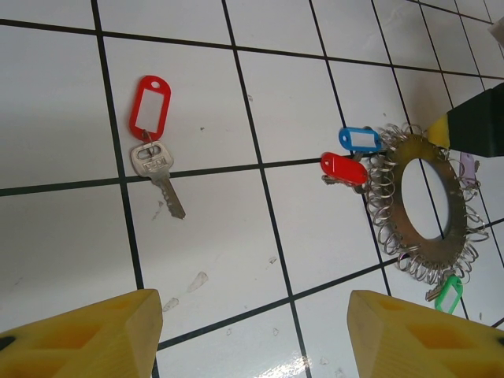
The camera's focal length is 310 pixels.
> If the loose red-tagged key at x=150, y=110 were pushed farther away from the gripper in the camera view, which side of the gripper would it end up on, left or right?
Left.
> Which wording, farther from or closer to, turns 'the loose red-tagged key at x=150, y=110 is ___ the lens than the green tag at x=448, y=294' into a correct statement?
Closer to.
> A tray lid slides in from the camera's right side. Which is hidden first: the purple tag at x=468, y=167 or the loose red-tagged key at x=150, y=110?
The purple tag.
> If a zoomed-in crop is centered on the green tag at x=448, y=294 and I want it on the blue-tagged key at x=360, y=139 instead, which way do I slide the crop, left or right?
Left.
> After spinning the image a half circle, would the green tag at x=448, y=294 lie right or left of centre?
Left.
